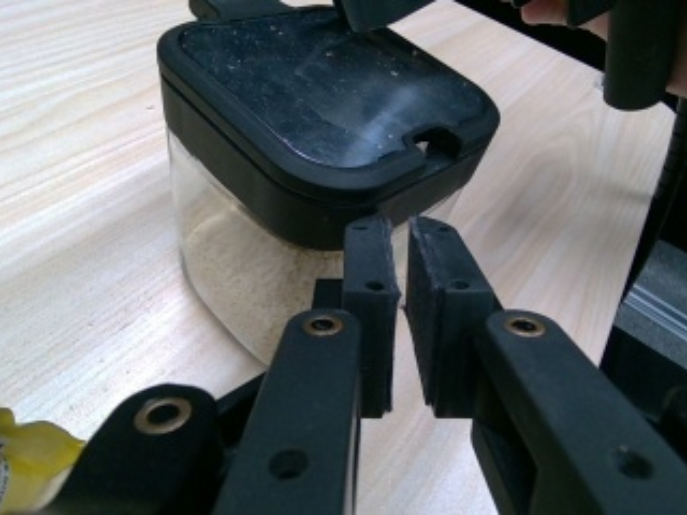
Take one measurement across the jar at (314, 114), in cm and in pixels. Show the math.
True size ≈ 9.5 cm
Edge pixels: (179, 228), (404, 39)
Size in the image = sqrt((404 - 179)^2 + (228 - 39)^2) = 294 px
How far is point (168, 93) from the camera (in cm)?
12.1
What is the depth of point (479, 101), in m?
0.14
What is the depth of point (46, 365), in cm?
14.2
